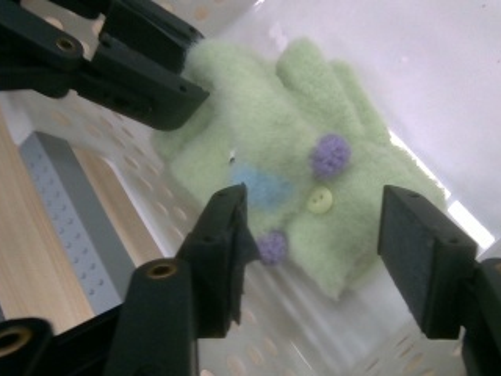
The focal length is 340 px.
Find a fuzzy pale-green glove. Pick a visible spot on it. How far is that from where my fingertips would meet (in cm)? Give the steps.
Where the fingertips would meet: at (309, 207), depth: about 11.2 cm
Fuzzy pale-green glove: at (288, 157), depth: about 12.6 cm
Ahead = object depth - fingertip depth = 12.6 - 11.2 = 1.4 cm
Right of the fingertips: about -0.7 cm
Down from the fingertips: about -1.8 cm
Distance = sqrt(ahead^2 + right^2 + down^2) = sqrt(1.4^2 + (-0.7)^2 + (-1.8)^2) = 2.4 cm
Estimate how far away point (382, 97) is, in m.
0.179
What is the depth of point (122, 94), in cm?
11.8
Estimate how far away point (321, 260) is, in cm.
13.7
